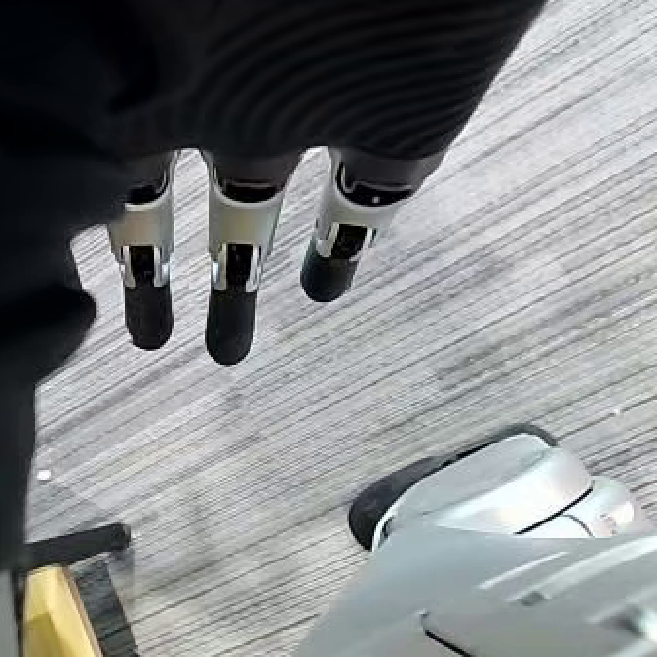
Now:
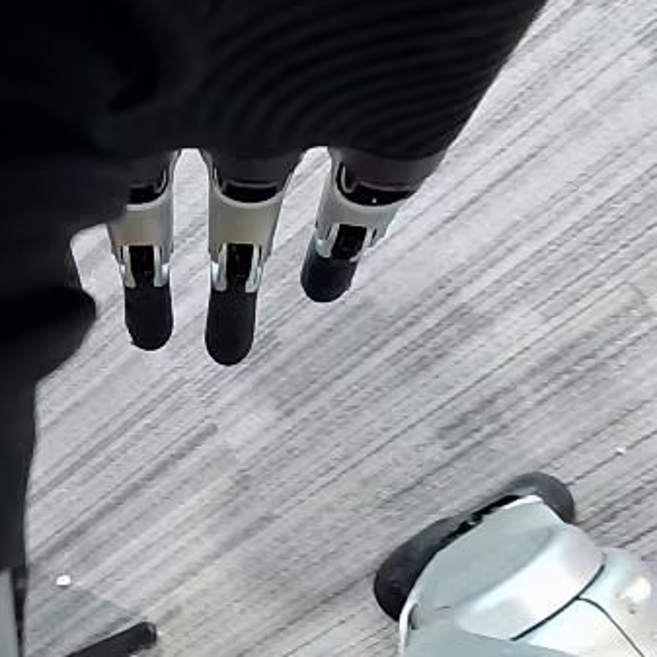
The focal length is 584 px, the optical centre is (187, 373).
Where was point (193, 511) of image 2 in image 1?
[181, 423]
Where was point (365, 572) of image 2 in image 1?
[343, 500]
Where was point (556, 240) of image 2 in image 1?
[592, 191]
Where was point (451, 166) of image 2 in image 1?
[490, 102]
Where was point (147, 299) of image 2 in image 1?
on the gripper
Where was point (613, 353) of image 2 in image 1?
[626, 314]
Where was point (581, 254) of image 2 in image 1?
[614, 208]
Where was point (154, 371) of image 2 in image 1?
hidden
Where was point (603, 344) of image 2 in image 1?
[618, 303]
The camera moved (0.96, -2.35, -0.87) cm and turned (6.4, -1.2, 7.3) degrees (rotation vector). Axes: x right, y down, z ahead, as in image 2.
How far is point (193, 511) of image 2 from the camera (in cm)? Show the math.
Same point in image 1: (181, 423)
Lens distortion: small
Corrected for the turn = (181, 423) rotated by (-6.4, 1.2, -7.3) degrees = (204, 489)
Shift in y = 489 − 511 = -22 px
Pixels from centre = 489 − 373 = 116 px
Depth = (focal length × move down − pixels from centre × move ahead) / shift = (584 × (-2.35) − 116 × (-0.87)) / (-22) = (-1372.4 − (-100.92)) / (-22) = -1271.48 / (-22) = 57.8 cm
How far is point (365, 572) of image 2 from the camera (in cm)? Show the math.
Same point in image 1: (343, 500)
Lens distortion: small
Corrected for the turn = (343, 500) rotated by (-6.4, 1.2, -7.3) degrees = (381, 548)
Shift in y = 548 − 572 = -24 px
Pixels from centre = 548 − 373 = 175 px
Depth = (focal length × move down − pixels from centre × move ahead) / shift = (584 × (-2.35) − 175 × (-0.87)) / (-24) = (-1372.4 − (-152.25)) / (-24) = -1220.15 / (-24) = 50.8 cm
